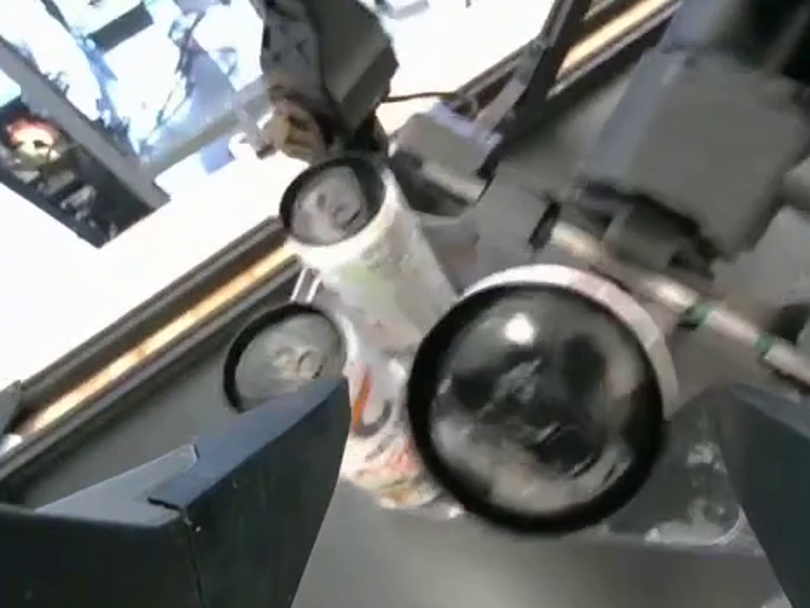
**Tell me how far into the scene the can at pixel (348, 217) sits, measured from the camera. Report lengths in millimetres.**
about 251mm

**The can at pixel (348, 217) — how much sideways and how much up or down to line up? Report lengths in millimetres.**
left by 70mm and up by 8mm

